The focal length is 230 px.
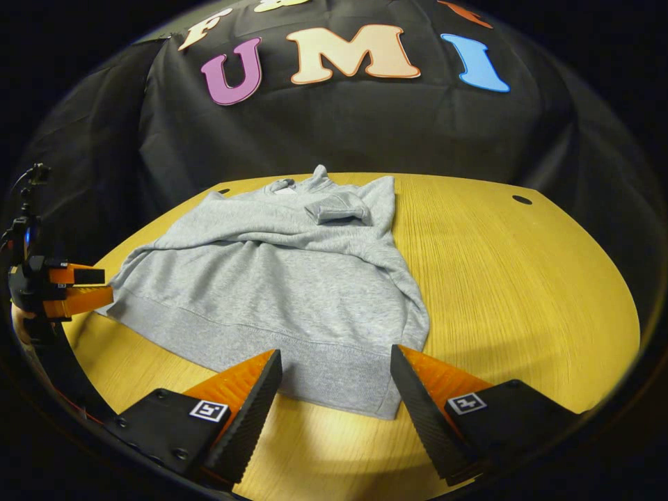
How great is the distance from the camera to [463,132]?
1.567 ft

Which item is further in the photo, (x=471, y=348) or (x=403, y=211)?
(x=403, y=211)

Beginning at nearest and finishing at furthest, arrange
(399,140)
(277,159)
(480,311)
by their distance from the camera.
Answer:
(480,311)
(399,140)
(277,159)

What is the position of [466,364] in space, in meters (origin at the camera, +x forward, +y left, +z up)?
(0.125, -0.101, -0.097)

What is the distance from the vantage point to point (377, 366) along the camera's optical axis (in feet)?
0.455

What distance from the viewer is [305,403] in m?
0.118

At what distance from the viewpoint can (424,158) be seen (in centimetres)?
56.7

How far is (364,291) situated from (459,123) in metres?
0.623

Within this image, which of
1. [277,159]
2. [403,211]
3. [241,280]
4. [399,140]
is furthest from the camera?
[277,159]

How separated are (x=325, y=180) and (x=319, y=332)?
16.83 inches

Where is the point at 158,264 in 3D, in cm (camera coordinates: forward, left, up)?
(27.5, 28.3, -2.4)

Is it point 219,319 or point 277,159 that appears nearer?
point 219,319

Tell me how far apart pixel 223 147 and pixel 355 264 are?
74.1 cm

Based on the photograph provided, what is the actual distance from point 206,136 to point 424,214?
31.85 inches

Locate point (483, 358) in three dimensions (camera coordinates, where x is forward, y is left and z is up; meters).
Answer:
(0.125, -0.118, -0.095)

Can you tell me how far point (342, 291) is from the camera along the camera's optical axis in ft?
0.705

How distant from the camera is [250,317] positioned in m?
0.186

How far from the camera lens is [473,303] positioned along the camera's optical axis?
0.176 metres

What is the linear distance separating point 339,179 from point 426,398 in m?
0.609

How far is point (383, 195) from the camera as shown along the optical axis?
38.6cm

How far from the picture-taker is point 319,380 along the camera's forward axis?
5.20 inches

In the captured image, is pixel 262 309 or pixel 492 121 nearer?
pixel 262 309

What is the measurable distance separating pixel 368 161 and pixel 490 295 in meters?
0.565
